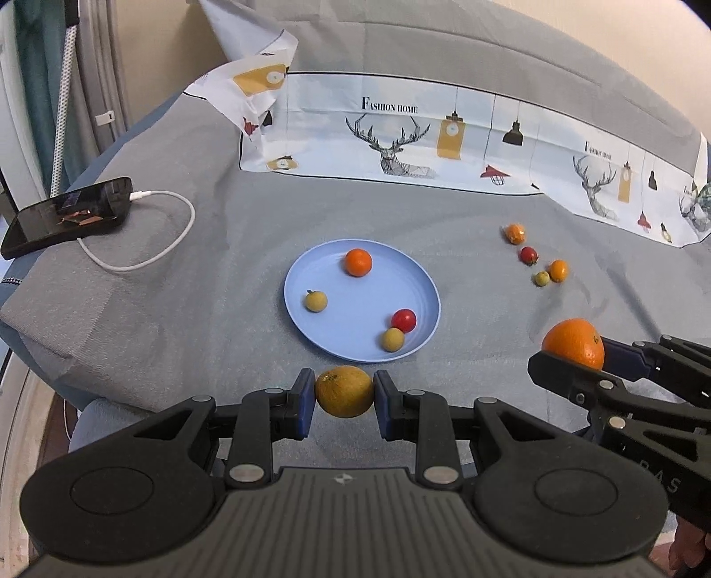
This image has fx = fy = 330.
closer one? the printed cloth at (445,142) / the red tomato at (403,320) The red tomato.
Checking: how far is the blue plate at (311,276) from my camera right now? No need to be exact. 438mm.
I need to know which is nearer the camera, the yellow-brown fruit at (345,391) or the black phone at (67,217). The yellow-brown fruit.
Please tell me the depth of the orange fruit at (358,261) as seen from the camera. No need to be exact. 442mm.
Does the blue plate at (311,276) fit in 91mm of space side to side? No.
